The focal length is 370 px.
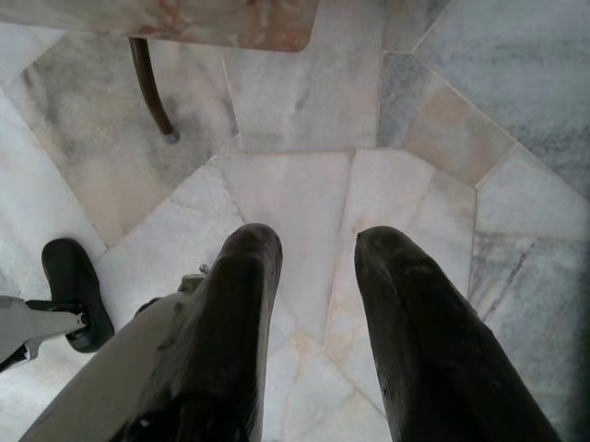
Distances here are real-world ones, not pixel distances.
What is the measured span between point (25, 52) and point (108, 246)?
346 mm

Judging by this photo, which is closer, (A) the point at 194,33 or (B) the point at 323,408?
(A) the point at 194,33

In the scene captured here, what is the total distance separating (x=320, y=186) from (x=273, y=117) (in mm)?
145

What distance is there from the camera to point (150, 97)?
0.520m

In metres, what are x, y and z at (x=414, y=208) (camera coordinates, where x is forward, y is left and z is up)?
(0.652, -0.216, 0.014)

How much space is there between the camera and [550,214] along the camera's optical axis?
657 mm

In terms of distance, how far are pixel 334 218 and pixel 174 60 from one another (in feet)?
1.259

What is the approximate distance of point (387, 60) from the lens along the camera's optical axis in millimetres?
643

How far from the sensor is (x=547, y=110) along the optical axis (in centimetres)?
65.3

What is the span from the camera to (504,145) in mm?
654

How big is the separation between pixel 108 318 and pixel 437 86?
699mm

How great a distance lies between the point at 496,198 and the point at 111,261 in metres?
0.686

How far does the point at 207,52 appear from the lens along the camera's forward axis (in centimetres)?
62.7

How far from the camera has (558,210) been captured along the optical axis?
0.657 m

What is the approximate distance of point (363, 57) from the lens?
642mm

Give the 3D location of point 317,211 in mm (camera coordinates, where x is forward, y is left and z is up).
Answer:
(646, -44, 9)

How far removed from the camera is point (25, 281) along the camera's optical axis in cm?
62.6

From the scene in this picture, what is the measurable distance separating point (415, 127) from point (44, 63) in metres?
0.637

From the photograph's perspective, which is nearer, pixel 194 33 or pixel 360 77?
pixel 194 33

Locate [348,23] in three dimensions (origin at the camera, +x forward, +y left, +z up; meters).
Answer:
(0.640, -0.097, 0.337)
